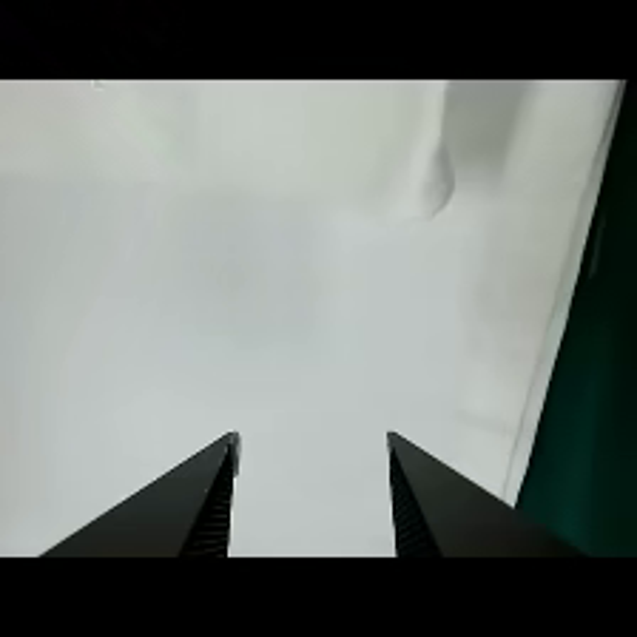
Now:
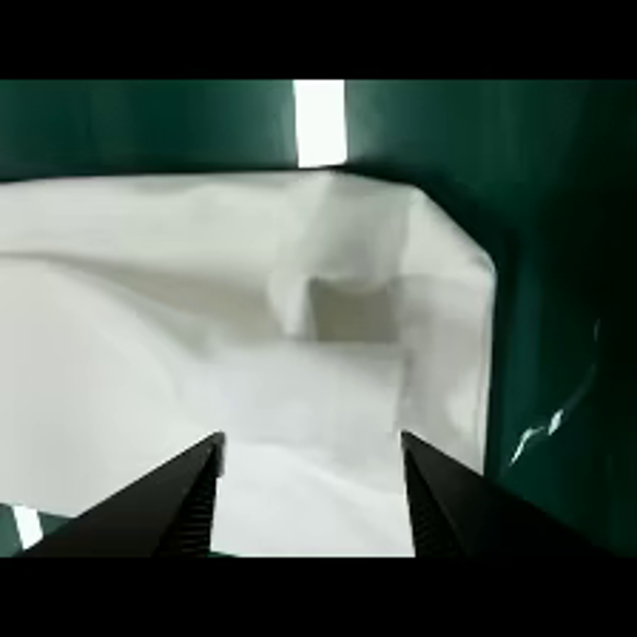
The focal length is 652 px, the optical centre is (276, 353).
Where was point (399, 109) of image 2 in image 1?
out of view
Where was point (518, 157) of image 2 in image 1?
out of view
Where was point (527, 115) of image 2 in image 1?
out of view
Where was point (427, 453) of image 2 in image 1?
on the gripper
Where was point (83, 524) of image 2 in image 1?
on the gripper
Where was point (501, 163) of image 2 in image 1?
out of view
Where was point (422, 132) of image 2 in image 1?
out of view
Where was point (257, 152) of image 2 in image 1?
out of view
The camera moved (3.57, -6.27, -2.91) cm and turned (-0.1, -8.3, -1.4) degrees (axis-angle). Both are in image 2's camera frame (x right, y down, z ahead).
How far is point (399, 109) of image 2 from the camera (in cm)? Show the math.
Same point in image 1: out of view, so can't triangulate
Estimated depth ≈ 24.5 cm
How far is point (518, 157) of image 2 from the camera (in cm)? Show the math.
Same point in image 1: out of view, so can't triangulate
Estimated depth ≈ 23.5 cm
